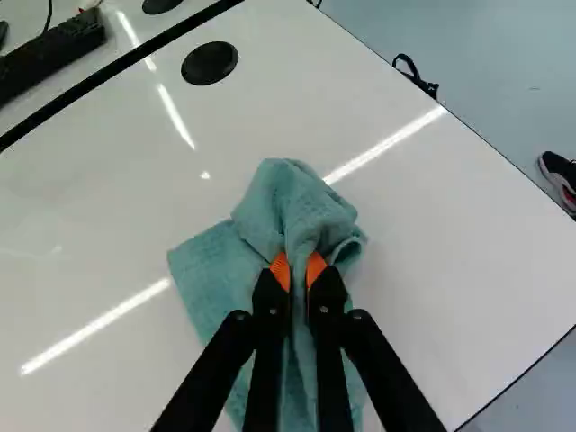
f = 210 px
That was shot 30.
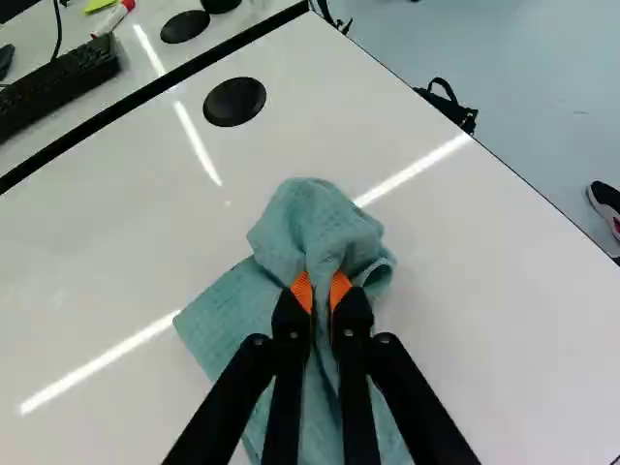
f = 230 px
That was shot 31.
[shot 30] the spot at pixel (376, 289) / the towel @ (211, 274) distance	0.152 metres
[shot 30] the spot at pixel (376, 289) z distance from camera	0.197 metres
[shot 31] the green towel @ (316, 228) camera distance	0.153 metres
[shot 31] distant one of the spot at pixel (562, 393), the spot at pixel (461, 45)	The spot at pixel (461, 45)
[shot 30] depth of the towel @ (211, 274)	0.197 metres
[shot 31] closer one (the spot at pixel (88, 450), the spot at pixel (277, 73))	The spot at pixel (88, 450)
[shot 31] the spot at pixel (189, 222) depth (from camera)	0.259 metres
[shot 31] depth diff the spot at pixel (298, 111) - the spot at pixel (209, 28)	-0.081 metres
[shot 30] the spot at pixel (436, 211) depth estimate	0.212 metres
